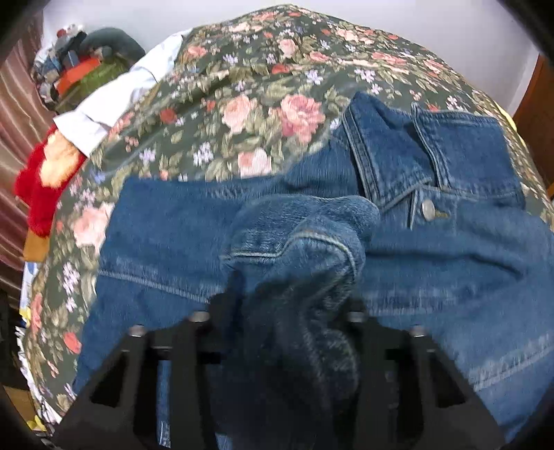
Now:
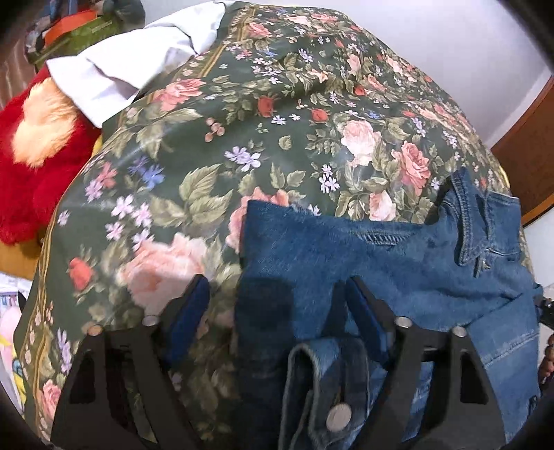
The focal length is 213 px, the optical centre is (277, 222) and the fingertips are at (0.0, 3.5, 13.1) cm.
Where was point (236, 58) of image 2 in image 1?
[169, 84]
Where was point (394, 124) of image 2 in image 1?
[276, 85]
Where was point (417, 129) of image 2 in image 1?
[308, 79]
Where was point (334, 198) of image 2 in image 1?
[204, 167]
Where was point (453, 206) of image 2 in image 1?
[340, 140]
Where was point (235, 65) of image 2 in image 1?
[167, 90]
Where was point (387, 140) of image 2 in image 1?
[265, 102]
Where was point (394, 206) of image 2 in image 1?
[270, 159]
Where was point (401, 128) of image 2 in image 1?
[284, 86]
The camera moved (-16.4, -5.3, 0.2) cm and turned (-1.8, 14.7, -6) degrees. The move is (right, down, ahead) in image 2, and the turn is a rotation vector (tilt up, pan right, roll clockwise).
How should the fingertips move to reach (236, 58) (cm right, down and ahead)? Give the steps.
In image 1: (169, 84)
Lens distortion: too large to triangulate
Depth ≈ 20.4 cm
Right of the camera ≈ -5.2 cm
Down from the camera ≈ -20.6 cm
Offset = (right, down, depth) - fingertips = (-5.2, -20.6, 20.4) - (0.0, 3.5, 13.1) = (-5.2, -24.1, 7.3) cm
Between the fingers? no
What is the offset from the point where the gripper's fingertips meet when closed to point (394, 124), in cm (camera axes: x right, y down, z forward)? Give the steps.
In image 1: (276, 85)
Lens distortion: too large to triangulate
Depth ≈ 19.2 cm
Right of the camera ≈ 13.1 cm
Down from the camera ≈ -10.9 cm
Offset = (right, down, depth) - fingertips = (13.1, -10.9, 19.2) - (0.0, 3.5, 13.1) = (13.1, -14.4, 6.1) cm
Between the fingers? no
